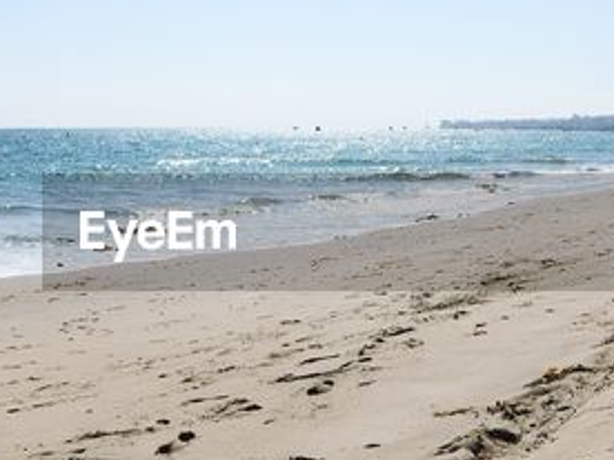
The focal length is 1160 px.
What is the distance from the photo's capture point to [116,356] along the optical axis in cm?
837

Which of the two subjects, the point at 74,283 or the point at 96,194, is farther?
the point at 96,194

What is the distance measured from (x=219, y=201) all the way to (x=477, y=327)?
67.0 feet

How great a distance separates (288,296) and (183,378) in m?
3.94

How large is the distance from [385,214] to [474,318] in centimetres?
1541

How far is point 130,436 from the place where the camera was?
594 cm

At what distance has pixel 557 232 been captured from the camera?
16.2 metres

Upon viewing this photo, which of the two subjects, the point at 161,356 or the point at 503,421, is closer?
the point at 503,421

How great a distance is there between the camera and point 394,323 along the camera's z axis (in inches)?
345

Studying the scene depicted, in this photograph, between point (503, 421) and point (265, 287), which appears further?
point (265, 287)

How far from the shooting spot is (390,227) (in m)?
20.1

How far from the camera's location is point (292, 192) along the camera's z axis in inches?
1277

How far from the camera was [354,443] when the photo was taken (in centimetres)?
528

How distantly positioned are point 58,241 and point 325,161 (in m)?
52.2

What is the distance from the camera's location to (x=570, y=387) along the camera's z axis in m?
5.80

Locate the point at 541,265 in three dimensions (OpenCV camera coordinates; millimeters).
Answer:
(2447, 367, 11627)

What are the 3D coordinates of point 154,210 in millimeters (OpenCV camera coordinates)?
(-3067, -421, 25351)

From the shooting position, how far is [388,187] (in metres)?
34.5

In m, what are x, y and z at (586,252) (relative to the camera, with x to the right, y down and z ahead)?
(3.17, 0.25, 12.66)

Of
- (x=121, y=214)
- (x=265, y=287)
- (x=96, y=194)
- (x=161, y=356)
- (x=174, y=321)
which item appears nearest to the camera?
(x=161, y=356)

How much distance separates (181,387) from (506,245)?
828 centimetres

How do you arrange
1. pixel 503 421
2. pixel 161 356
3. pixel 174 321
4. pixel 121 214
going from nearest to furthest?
pixel 503 421, pixel 161 356, pixel 174 321, pixel 121 214

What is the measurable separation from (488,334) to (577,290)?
6.30 feet
